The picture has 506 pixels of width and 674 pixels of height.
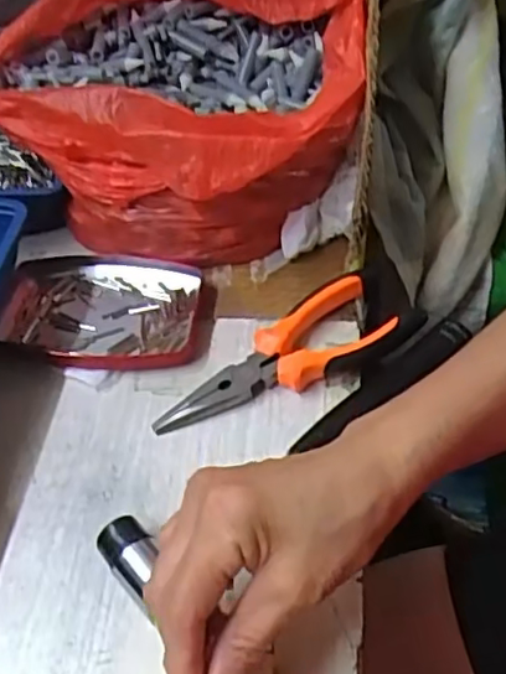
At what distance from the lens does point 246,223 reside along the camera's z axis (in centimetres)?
46.1

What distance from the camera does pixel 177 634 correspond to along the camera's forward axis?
26.3 cm

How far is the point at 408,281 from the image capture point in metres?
0.549

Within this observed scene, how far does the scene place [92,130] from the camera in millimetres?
426

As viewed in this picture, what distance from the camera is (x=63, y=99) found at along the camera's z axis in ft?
1.399

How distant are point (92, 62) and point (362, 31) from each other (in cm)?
19.3

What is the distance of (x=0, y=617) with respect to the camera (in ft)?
1.126

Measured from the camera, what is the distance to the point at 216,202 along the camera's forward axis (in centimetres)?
44.1

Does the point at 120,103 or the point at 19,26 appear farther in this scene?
the point at 19,26

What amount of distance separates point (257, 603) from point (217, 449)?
0.465 feet

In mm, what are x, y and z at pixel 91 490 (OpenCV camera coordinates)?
(-83, 79, 383)

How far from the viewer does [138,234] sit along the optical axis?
458 mm

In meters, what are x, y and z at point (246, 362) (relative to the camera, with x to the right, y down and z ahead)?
(-0.004, 0.014, 0.421)

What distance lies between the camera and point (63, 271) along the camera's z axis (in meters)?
0.485

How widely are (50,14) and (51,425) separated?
0.296m

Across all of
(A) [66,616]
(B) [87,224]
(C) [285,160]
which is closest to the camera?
(A) [66,616]

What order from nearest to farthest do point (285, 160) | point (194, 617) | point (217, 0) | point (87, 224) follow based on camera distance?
point (194, 617), point (285, 160), point (87, 224), point (217, 0)

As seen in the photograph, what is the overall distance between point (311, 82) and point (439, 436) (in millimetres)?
298

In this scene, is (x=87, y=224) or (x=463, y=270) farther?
(x=463, y=270)

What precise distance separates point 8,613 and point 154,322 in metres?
0.183

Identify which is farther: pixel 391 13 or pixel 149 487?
pixel 391 13

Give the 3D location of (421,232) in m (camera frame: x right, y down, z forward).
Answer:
(0.125, -0.078, 0.546)

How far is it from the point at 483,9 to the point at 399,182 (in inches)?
5.07
